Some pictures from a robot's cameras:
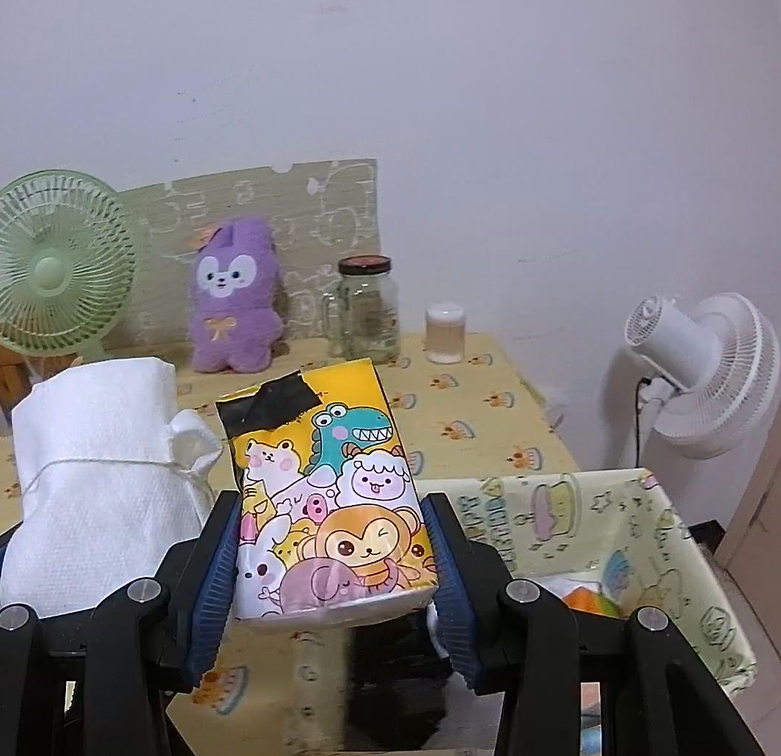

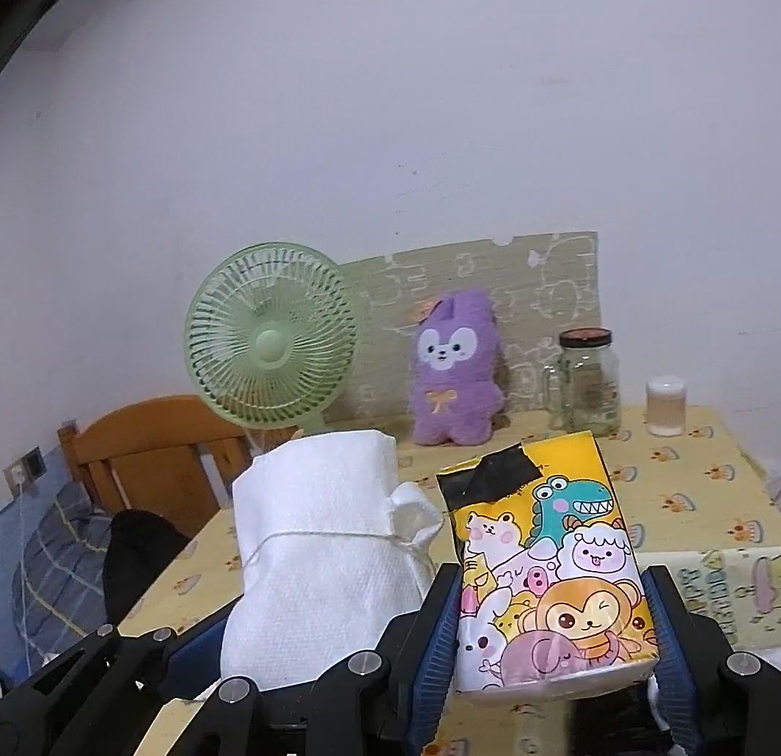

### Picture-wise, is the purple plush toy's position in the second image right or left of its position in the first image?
right

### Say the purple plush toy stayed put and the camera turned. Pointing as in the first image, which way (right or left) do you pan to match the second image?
left

